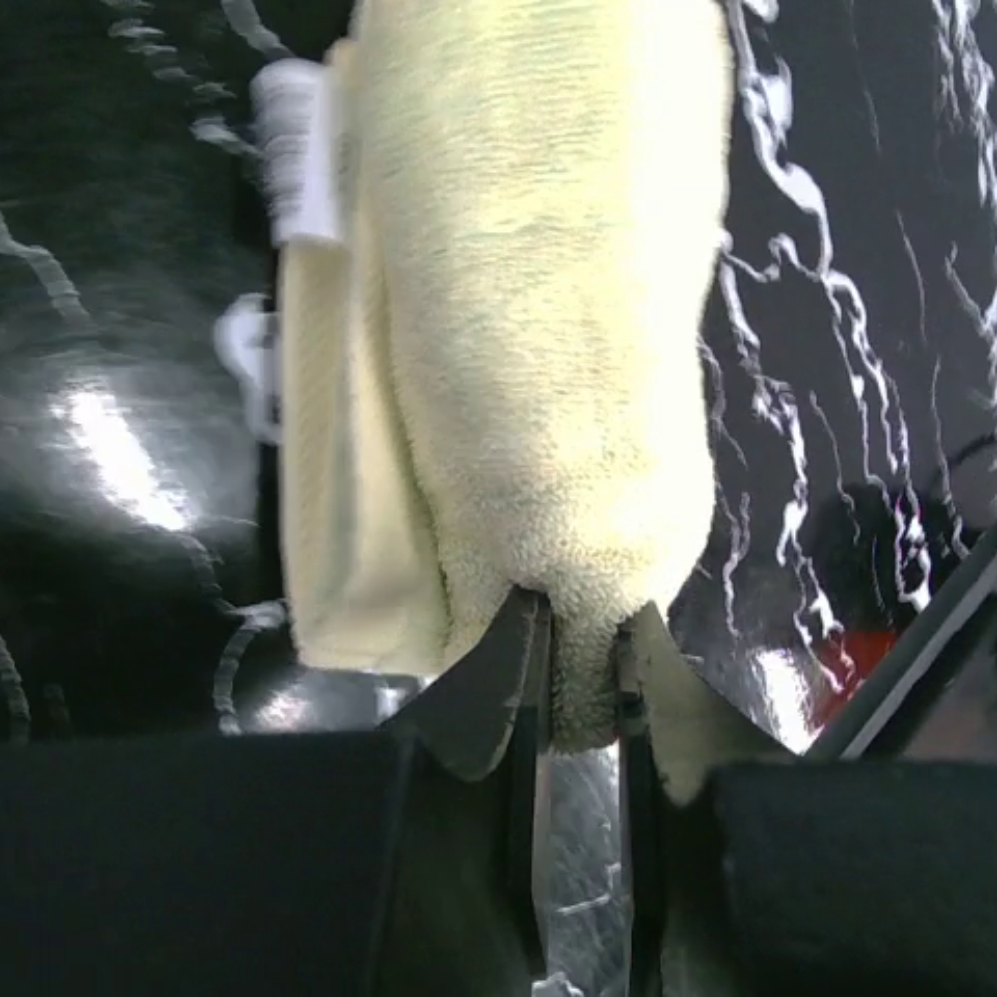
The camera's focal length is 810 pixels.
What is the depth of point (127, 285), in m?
0.14
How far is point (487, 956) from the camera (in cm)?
7.6
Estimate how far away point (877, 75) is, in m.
0.28
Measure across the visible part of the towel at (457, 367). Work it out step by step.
Actual size ≈ 7.3 cm
Endpoints: (284, 360), (701, 377)
Size in pixels = √((701 − 284)² + (377 − 360)²) = 417 px
